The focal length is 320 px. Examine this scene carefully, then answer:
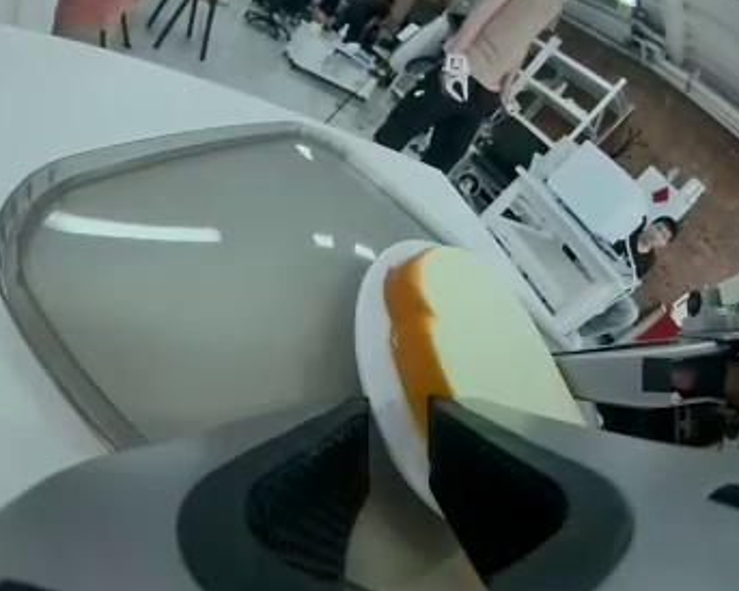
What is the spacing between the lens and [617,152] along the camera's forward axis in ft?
8.596

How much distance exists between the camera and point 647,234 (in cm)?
191.9

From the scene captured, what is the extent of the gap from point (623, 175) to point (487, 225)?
0.602m

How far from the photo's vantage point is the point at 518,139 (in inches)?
121.92

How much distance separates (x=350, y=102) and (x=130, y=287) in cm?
355.7

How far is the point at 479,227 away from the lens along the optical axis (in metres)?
0.386

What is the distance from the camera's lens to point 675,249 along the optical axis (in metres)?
2.334

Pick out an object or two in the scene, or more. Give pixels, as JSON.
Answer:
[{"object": "bread", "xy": [496, 352]}, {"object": "plate", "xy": [371, 352]}]

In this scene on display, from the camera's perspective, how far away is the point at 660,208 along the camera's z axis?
2.180 m

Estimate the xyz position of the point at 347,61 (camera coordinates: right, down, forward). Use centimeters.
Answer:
(-28.5, -246.3, 292.0)

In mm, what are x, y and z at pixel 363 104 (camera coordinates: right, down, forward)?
(-110, -2112, 3241)

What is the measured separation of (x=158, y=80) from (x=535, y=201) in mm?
1261

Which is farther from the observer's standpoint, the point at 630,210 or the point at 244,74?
the point at 244,74

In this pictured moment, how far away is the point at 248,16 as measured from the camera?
3056 mm

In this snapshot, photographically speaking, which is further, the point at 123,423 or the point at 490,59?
the point at 490,59

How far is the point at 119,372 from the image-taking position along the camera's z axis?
0.310 feet

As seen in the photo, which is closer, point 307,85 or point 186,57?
point 186,57

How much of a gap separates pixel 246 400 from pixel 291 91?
2909mm
